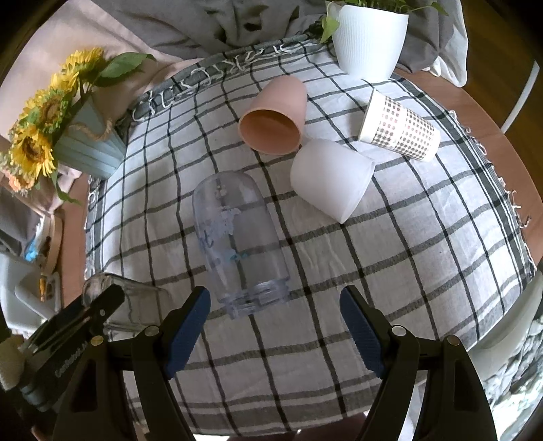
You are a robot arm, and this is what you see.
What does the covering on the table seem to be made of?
It seems to be made of woven fabric.
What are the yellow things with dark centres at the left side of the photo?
They are sunflowers.
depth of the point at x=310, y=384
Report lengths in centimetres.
around 16.0 centimetres
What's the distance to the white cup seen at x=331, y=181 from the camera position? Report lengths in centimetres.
around 16.3 centimetres
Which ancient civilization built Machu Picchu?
Machu Picchu was built by the Inca.
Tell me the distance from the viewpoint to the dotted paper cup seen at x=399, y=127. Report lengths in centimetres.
around 17.3 centimetres
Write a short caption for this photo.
Black grippers reach over a table with a checked cloth, where several cups and containers are lying.
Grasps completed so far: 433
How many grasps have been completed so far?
So far, 433 grasps have been completed.
